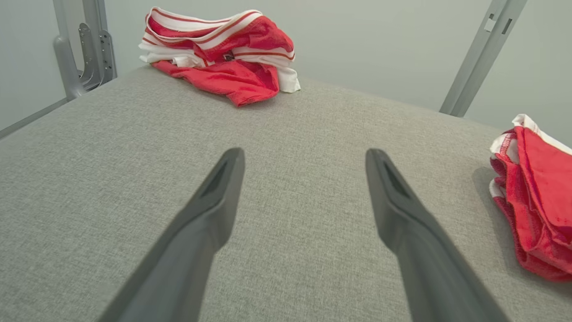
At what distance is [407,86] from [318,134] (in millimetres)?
478

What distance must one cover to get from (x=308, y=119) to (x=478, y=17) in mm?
531

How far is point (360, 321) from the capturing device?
0.629 ft

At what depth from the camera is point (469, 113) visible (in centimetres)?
71.9

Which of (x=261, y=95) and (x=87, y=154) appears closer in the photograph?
(x=87, y=154)

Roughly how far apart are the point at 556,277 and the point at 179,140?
1.119 ft

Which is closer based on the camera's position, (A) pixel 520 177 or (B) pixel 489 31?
(A) pixel 520 177

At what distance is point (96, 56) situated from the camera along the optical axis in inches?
31.80

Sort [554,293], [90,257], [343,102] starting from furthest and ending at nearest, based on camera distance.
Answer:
[343,102]
[554,293]
[90,257]

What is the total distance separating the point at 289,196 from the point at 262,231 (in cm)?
4.2

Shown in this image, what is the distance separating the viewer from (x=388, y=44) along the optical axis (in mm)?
666

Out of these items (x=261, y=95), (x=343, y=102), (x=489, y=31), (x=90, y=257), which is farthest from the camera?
(x=489, y=31)

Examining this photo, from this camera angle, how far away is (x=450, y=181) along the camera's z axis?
12.53 inches

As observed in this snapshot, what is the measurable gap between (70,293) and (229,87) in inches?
9.78

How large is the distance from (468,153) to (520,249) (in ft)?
0.530

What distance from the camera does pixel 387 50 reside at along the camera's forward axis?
26.47 inches

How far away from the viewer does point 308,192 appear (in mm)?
259

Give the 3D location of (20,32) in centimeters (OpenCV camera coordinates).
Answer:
(-53.8, -25.9, 58.9)

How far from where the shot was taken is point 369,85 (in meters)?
0.722

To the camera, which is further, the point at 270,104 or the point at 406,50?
the point at 406,50

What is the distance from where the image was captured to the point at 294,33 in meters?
0.687

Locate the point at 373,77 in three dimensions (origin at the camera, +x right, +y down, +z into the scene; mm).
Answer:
(210, -200, 712)

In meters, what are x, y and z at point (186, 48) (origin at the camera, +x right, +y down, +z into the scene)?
(-0.130, -0.146, 0.389)
